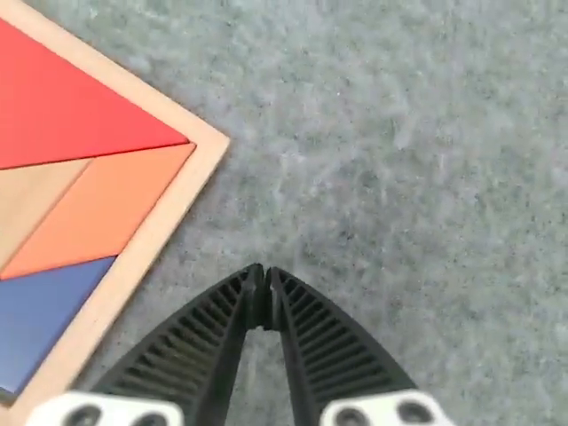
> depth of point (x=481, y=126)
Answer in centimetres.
20.2 centimetres
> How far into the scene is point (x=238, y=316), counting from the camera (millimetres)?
106 millimetres
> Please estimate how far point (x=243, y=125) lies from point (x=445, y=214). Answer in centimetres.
9.9 centimetres
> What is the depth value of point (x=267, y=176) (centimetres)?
16.5 centimetres
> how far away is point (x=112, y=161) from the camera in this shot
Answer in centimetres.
14.1 centimetres
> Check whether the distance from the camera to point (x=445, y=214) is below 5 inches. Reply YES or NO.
NO
